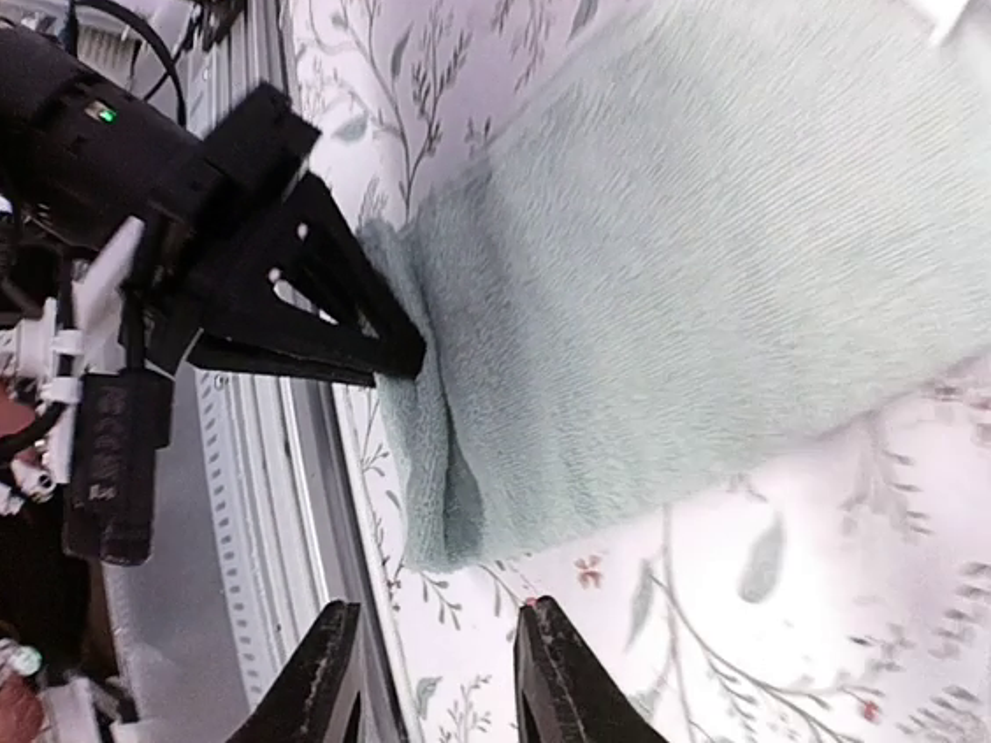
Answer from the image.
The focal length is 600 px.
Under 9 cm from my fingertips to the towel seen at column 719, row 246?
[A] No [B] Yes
[A]
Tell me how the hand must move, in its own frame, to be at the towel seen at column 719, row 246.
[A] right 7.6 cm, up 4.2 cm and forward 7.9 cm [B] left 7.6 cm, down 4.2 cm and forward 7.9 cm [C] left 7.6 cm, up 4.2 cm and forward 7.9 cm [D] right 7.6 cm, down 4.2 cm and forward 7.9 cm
[A]
